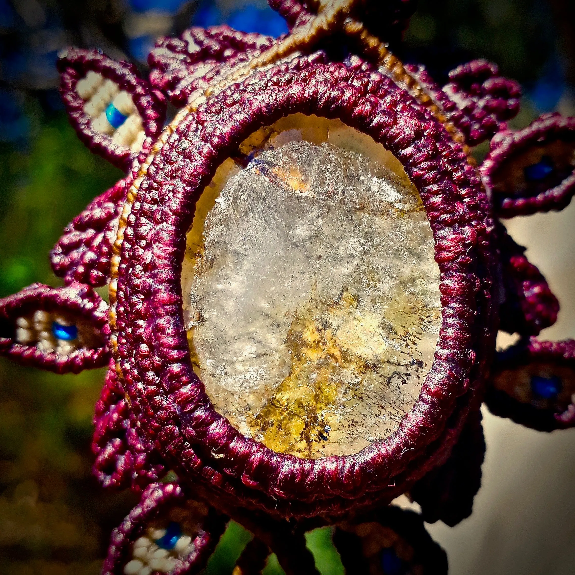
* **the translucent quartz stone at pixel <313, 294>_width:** 1 inch
